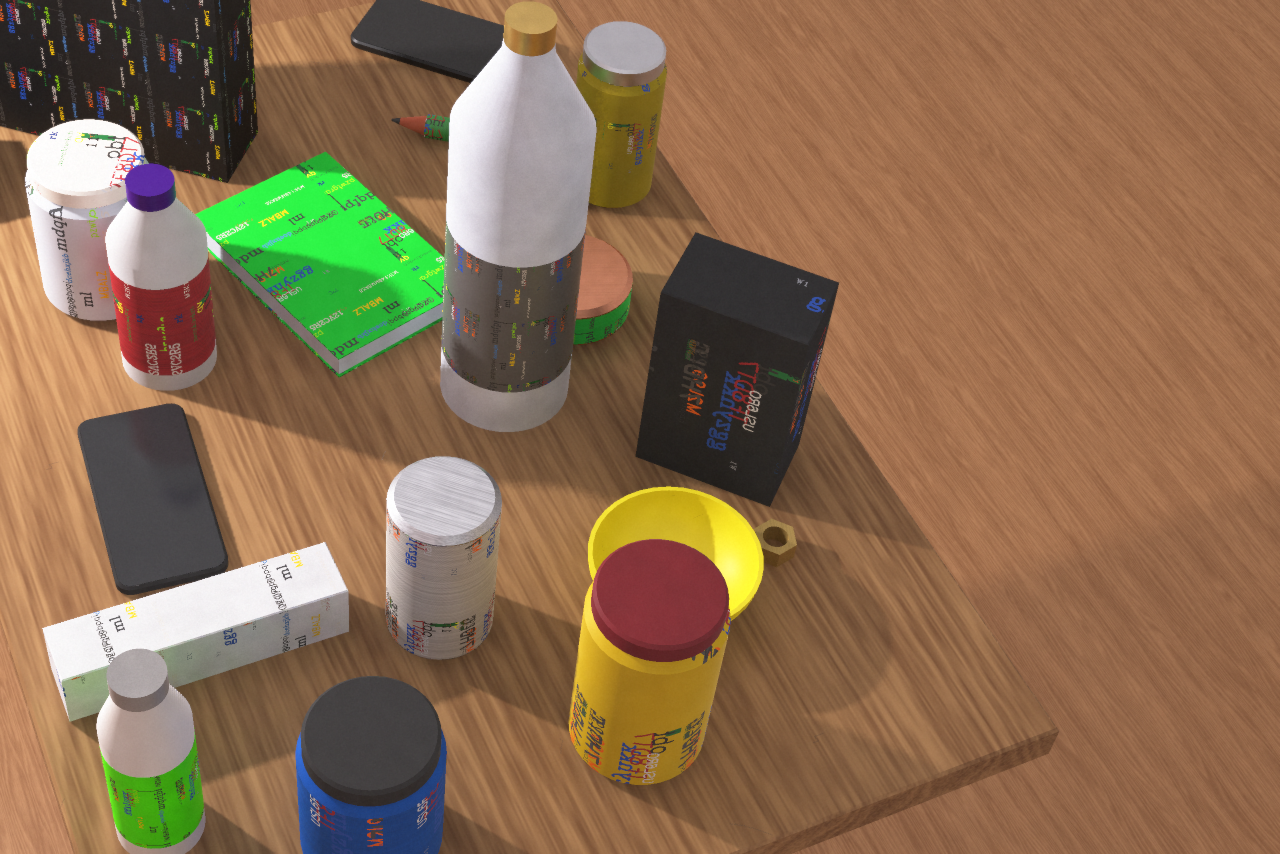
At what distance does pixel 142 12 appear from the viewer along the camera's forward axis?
4.464 feet

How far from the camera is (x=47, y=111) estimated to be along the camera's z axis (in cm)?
145.3

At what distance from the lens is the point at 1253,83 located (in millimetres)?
3137

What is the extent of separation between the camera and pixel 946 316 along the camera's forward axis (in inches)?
107.09

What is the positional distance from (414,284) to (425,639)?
0.30m

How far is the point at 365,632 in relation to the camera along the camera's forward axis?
121.3 cm

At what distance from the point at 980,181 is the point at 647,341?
162.2 cm

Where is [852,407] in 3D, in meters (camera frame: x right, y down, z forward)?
(0.278, -0.026, 2.591)

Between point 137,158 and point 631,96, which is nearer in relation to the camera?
point 137,158

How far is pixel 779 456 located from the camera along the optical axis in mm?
1272

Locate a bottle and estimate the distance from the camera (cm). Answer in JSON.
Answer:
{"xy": [161, 284], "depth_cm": 125.0}

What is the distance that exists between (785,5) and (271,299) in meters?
1.93

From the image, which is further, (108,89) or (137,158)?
(108,89)

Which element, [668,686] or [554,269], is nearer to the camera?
[668,686]

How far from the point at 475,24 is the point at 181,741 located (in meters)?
0.76

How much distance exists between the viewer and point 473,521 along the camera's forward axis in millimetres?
1123

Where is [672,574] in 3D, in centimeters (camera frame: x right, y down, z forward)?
(1.8, 8.1, 108.9)

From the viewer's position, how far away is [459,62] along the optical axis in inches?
61.73

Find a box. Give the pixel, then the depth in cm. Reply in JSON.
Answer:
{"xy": [203, 625], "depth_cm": 115.3}
